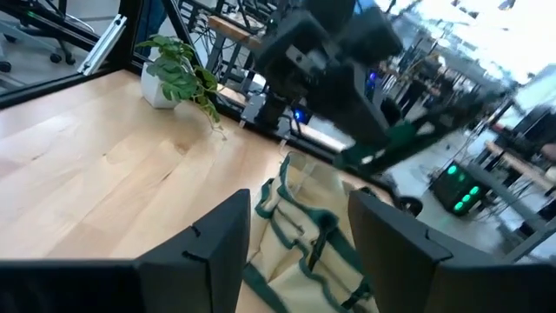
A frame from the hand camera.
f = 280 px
Prompt: Estimate the distance that separates the surface at (552,119) and the surface at (286,266). Tell me briefly.
Response: Approximately 4.227 meters.

Prompt: What's the camera's distance to the surface at (135,217)? Tell me briefly.
Response: It's roughly 0.332 meters from the lens.

Prompt: Let me know the depth of the surface at (337,14). Tell me briefly.
Response: Looks like 0.307 meters.

Prompt: For this image, is the surface at (354,255) less than 0.11 meters away from the camera? True or false?
Response: False

Prompt: How far into the scene is the surface at (552,119), counting from the camera? Tell me briefly.
Response: 3.122 meters or so.

Prompt: What distance is there between the surface at (145,129) and the surface at (132,114)? Tell me briefly.
Response: My estimate is 0.046 meters.

